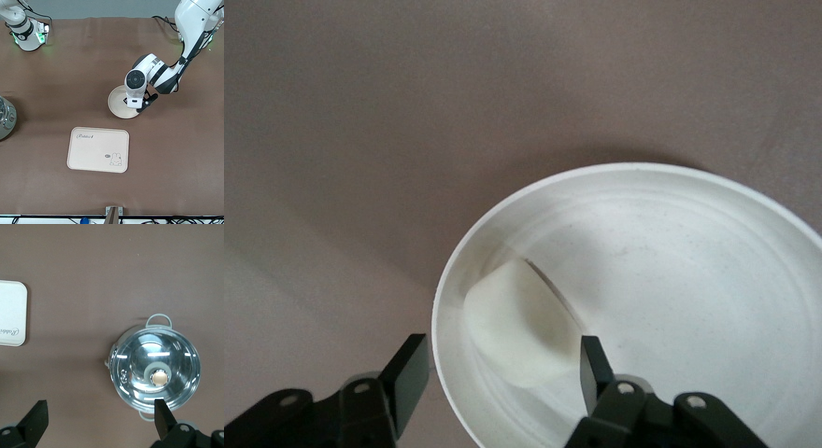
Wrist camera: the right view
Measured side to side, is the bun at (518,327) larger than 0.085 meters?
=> nope
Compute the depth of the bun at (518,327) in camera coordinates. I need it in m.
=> about 0.183 meters
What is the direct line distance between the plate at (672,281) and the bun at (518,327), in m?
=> about 0.079 meters
